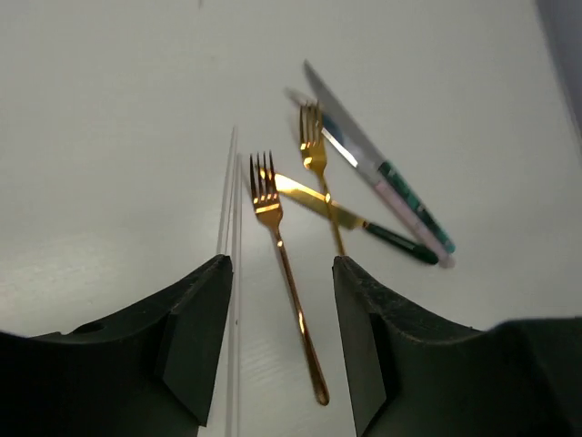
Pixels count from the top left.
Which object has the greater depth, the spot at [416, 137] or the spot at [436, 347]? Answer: the spot at [416, 137]
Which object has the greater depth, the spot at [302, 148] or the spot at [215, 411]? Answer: the spot at [302, 148]
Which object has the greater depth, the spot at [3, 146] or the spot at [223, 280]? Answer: the spot at [3, 146]
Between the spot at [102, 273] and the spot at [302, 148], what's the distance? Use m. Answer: 0.19 m
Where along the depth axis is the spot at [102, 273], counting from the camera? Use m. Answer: 0.25 m
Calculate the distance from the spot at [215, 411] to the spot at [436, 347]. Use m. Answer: 0.26 m
